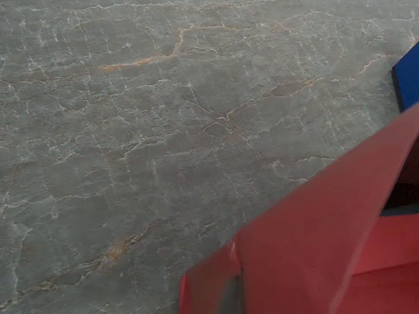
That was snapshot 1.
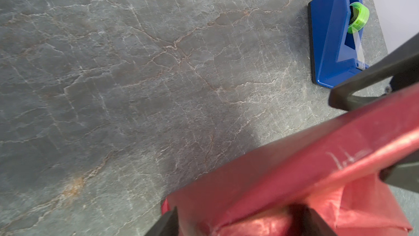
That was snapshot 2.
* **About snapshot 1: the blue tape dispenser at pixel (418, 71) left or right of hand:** Right.
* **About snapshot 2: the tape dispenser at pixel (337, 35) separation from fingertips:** 30 cm.
